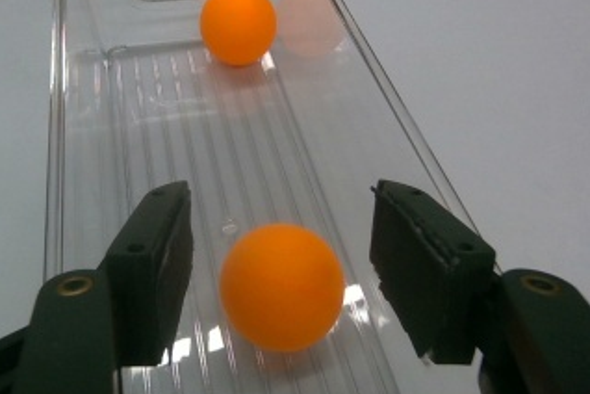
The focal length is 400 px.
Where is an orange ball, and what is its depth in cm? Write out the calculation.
Position in the image: (238, 13)
Edges: (201, 24), (275, 24)
Span in the image = 275 − 201 = 74 px
Actual span ≈ 3.8 cm
Depth = focal length × actual span ÷ span in the image = 400 × 3.8 ÷ 74 = 20.5 cm
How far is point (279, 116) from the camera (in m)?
0.21
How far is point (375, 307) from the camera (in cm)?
16.1
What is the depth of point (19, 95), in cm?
21.5
